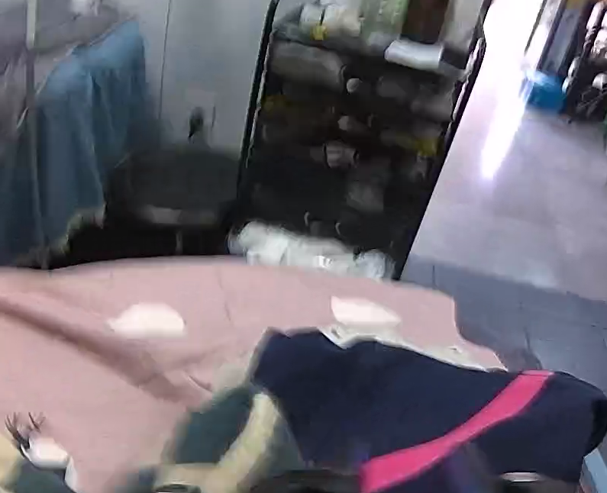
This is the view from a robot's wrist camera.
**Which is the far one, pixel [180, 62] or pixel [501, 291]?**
Pixel [501, 291].

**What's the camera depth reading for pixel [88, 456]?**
0.37 m.

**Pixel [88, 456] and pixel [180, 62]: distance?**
1.14 m.

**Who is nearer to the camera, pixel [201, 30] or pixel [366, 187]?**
Pixel [366, 187].

